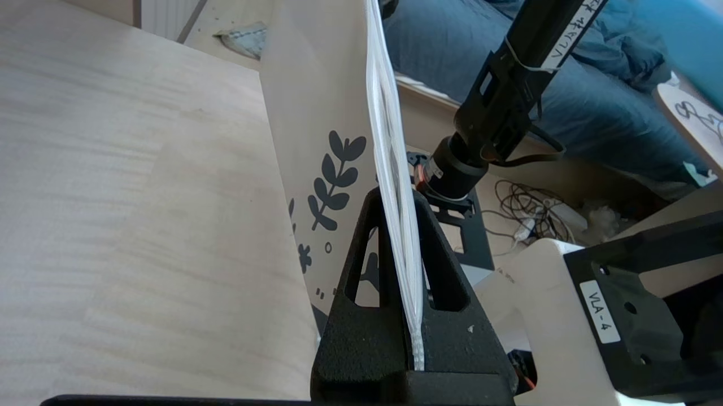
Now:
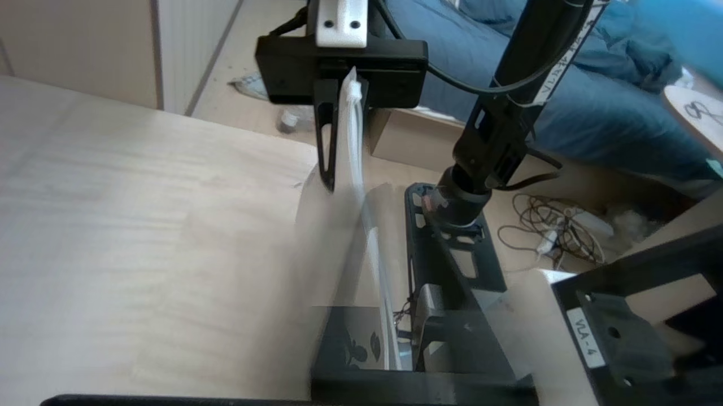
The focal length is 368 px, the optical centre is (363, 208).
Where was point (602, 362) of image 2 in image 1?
[617, 337]
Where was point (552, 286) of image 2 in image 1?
[564, 257]
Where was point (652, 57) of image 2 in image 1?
[646, 56]
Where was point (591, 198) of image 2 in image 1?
[570, 191]
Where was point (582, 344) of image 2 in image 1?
[596, 318]
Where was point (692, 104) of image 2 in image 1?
[683, 103]
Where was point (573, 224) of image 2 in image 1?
[551, 215]
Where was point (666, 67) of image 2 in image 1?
[657, 67]
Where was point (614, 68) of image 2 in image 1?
[608, 63]
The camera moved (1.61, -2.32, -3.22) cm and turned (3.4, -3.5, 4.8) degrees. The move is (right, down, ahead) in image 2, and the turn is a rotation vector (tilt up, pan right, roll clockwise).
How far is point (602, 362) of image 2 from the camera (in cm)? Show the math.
Same point in image 1: (617, 337)
Lens distortion: small
Corrected for the turn = (617, 337) rotated by (-3.4, 3.5, -4.8) degrees = (670, 344)
Shift in x = 670 - 602 = 68 px
Pixels from centre = 670 - 363 = 307 px
Depth = (focal length * move right - pixels from centre * move ahead) / shift = (368 * 1.61 - 307 * (-3.22)) / 68 = (592.48 - (-988.54)) / 68 = 1581.02 / 68 = 23.3 cm
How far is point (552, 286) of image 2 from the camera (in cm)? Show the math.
Same point in image 1: (564, 257)
Lens distortion: small
Corrected for the turn = (564, 257) rotated by (-3.4, 3.5, -4.8) degrees = (601, 263)
Shift in x = 601 - 552 = 49 px
Pixels from centre = 601 - 363 = 238 px
Depth = (focal length * move right - pixels from centre * move ahead) / shift = (368 * 1.61 - 238 * (-3.22)) / 49 = (592.48 - (-766.36)) / 49 = 1358.84 / 49 = 27.7 cm
